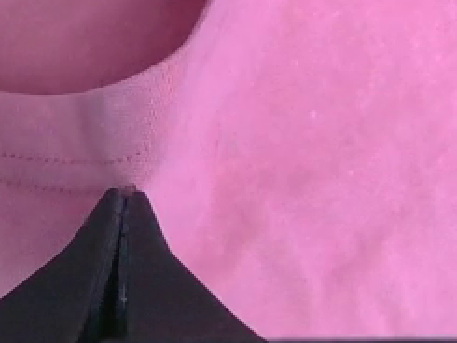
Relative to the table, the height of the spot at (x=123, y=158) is 1.9 cm.
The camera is 20.8 cm above the table.
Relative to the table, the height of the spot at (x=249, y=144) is 0.0 cm.
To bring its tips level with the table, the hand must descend 6.9 cm.
